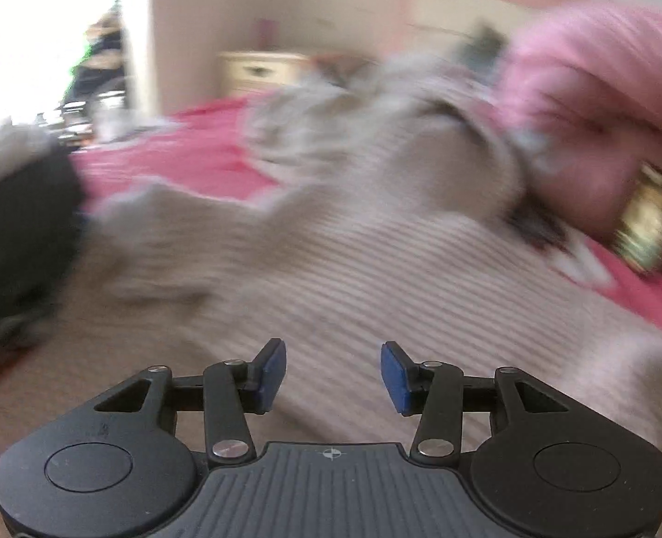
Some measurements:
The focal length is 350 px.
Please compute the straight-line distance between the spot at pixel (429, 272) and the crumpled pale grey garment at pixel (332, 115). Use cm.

~33.3 centimeters

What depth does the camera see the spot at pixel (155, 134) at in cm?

~62.7 centimeters

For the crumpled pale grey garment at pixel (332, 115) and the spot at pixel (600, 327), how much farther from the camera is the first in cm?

~26.4 centimeters

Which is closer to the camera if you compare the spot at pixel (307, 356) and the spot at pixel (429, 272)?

the spot at pixel (307, 356)

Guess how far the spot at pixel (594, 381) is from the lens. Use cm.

~20.4 centimeters

